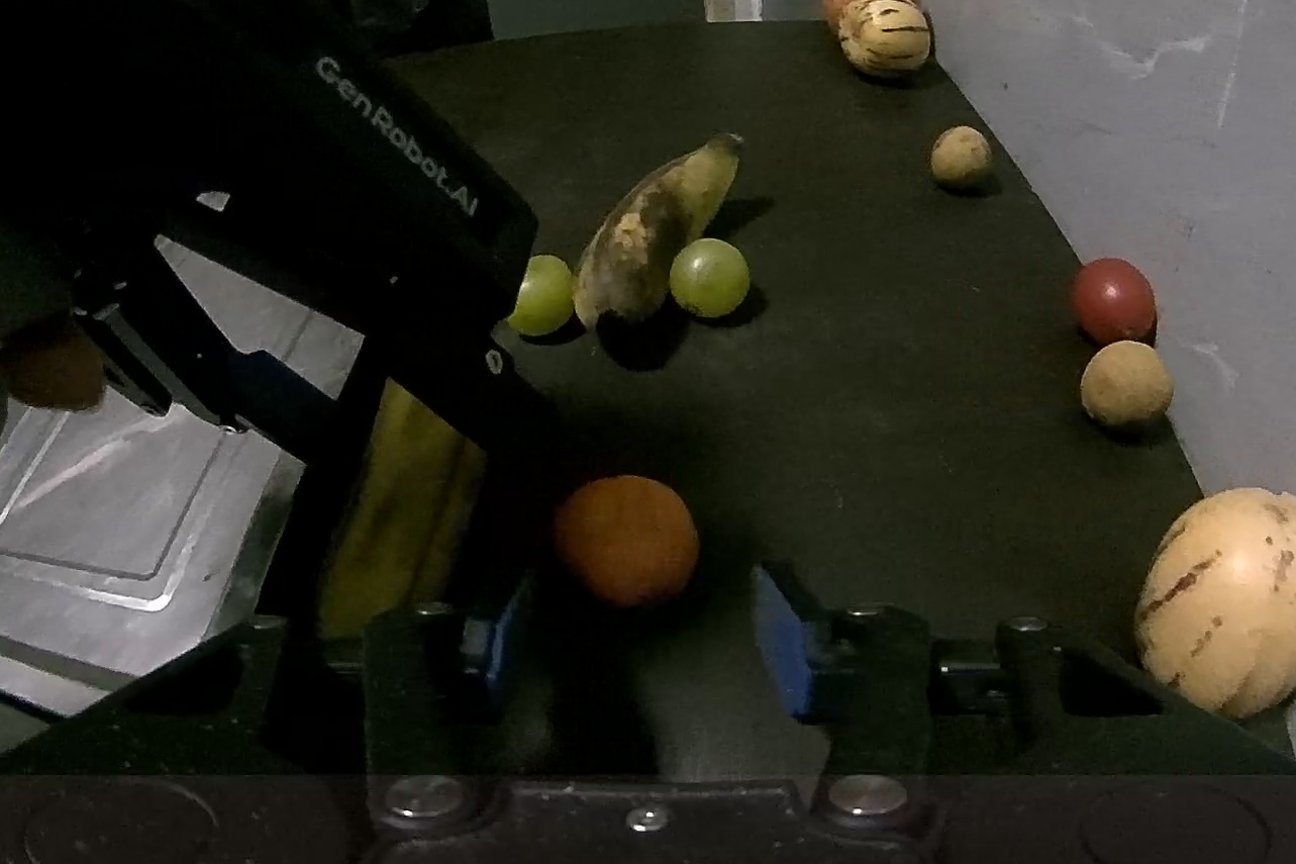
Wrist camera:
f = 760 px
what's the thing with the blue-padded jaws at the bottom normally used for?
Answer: gripping and picking things up
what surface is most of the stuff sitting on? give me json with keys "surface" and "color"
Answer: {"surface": "table", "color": "black"}
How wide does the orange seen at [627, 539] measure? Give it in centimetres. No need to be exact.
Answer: 3 cm.
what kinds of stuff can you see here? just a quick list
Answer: various fruits, a robot gripper, a clear plastic container, a dark table
